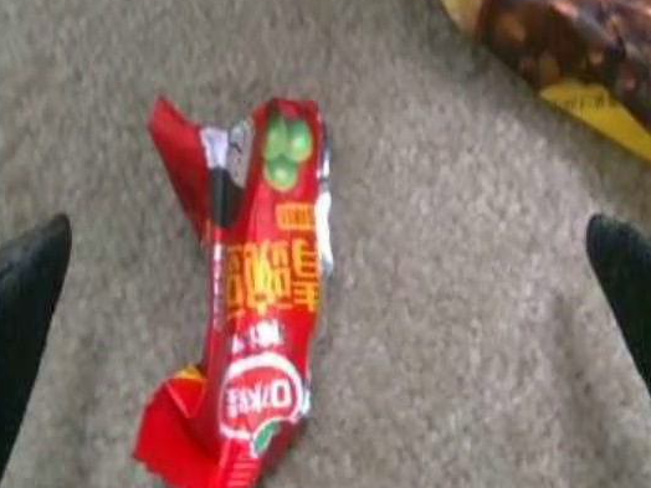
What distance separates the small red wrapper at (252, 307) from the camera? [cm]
13.0 cm.

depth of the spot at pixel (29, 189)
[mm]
155 mm.

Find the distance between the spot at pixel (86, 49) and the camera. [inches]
6.7 in.

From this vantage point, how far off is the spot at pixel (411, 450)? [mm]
134 mm.

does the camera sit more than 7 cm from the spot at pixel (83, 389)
Yes.

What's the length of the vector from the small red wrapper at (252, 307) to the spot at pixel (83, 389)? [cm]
4.5 cm.

